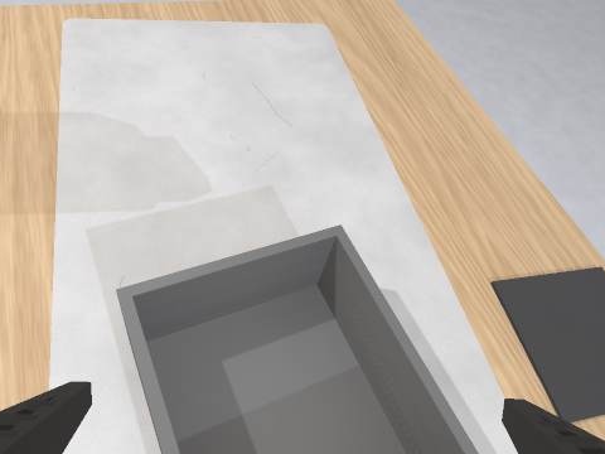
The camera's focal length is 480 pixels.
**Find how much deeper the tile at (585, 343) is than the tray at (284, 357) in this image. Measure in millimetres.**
36 millimetres

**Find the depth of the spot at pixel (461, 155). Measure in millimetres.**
350 millimetres

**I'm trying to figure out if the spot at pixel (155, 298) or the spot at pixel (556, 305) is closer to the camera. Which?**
The spot at pixel (155, 298)

